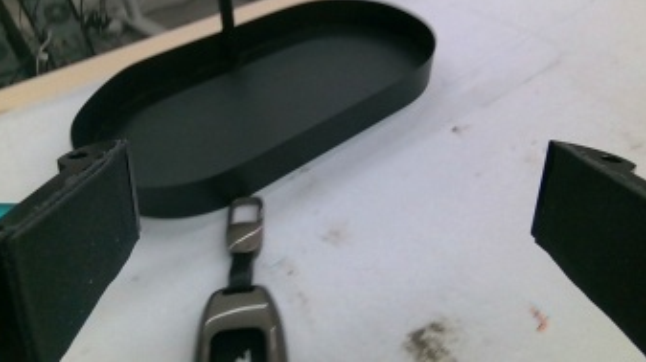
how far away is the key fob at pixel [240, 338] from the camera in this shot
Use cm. 18.5 centimeters
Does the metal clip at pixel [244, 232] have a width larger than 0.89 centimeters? Yes
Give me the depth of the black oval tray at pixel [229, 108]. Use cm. 33.8 centimeters
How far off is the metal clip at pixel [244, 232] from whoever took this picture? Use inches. 9.5 inches
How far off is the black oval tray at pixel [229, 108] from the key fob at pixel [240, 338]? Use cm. 19.2 centimeters
